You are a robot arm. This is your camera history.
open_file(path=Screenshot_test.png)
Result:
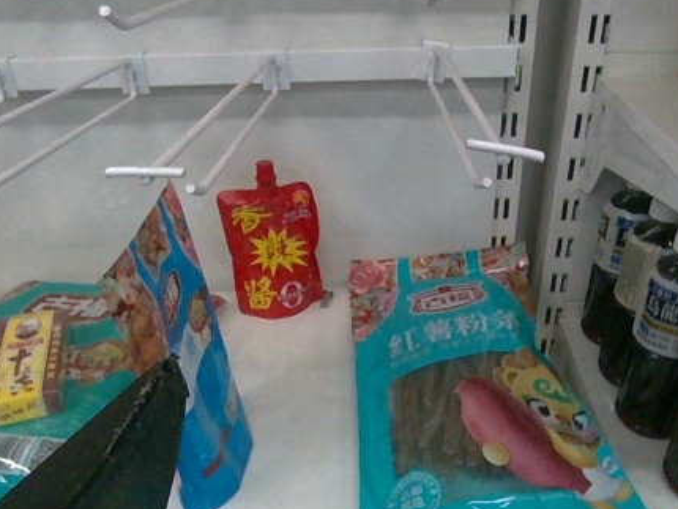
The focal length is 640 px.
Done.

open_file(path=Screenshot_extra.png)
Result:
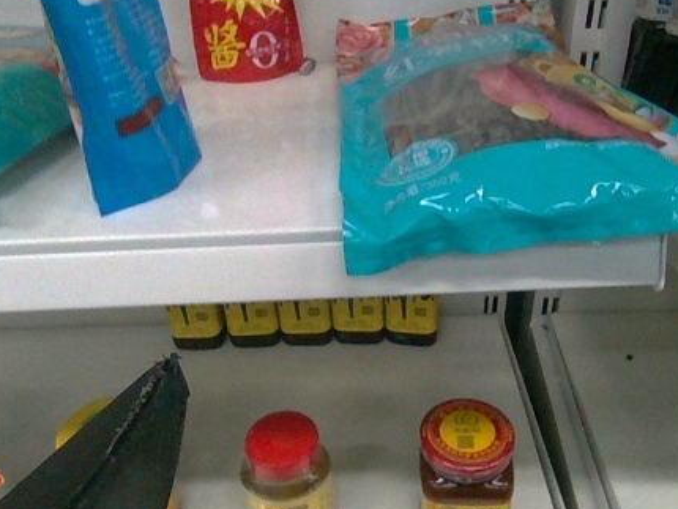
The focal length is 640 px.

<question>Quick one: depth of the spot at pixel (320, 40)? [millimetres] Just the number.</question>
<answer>606</answer>
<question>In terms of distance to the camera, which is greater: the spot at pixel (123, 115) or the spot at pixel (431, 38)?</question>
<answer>spot at pixel (431, 38)</answer>
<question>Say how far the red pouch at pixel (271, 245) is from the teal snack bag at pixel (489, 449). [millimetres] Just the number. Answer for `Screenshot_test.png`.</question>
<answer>315</answer>
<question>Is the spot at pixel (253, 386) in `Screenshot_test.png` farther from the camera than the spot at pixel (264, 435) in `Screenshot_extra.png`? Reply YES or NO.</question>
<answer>YES.</answer>
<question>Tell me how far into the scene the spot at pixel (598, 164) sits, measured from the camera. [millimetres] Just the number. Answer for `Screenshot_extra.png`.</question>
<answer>290</answer>
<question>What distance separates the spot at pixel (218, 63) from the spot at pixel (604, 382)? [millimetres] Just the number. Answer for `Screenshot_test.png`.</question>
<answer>513</answer>
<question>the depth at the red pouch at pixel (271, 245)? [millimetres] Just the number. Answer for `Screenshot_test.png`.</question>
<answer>674</answer>
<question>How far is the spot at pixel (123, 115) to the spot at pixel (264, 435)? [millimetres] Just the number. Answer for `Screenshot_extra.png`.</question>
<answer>262</answer>
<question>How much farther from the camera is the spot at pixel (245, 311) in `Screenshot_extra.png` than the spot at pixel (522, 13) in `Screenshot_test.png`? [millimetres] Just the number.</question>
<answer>115</answer>
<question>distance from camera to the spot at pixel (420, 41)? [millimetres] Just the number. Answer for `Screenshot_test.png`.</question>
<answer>609</answer>
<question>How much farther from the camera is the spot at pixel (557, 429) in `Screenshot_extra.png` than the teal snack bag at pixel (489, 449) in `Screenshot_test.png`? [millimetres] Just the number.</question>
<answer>150</answer>
